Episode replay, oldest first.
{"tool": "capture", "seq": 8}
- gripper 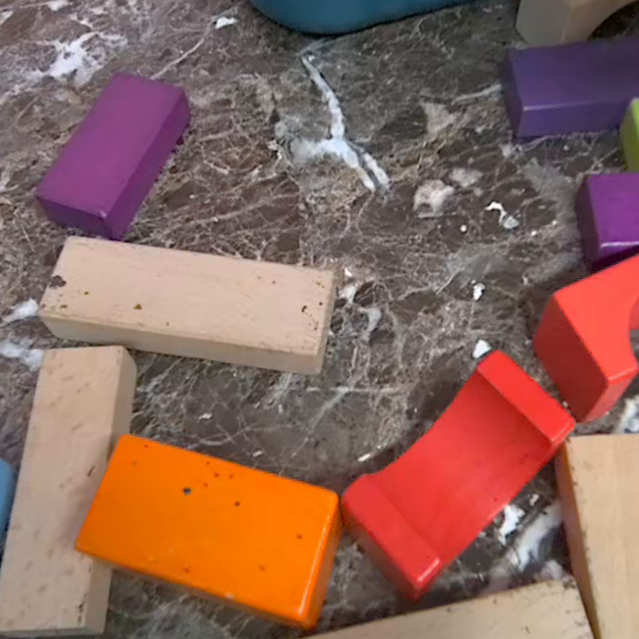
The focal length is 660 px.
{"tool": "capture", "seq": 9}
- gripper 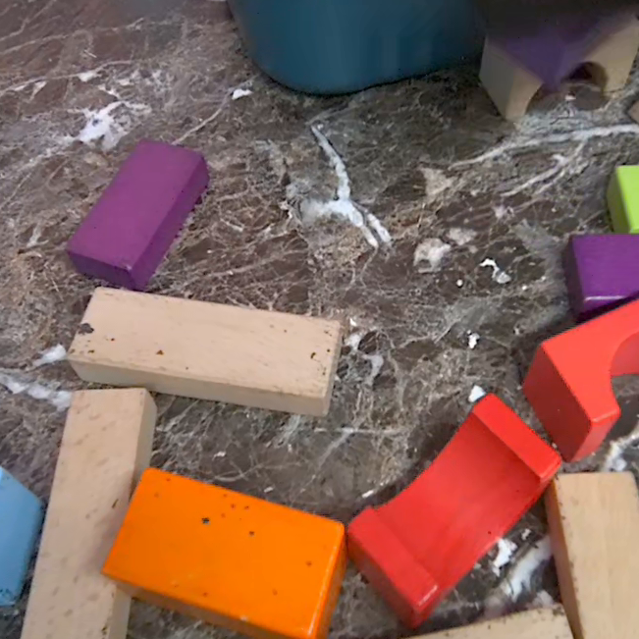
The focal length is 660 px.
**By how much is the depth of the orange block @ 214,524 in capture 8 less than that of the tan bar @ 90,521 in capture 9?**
34 mm

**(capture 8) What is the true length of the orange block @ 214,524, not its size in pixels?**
about 61 mm

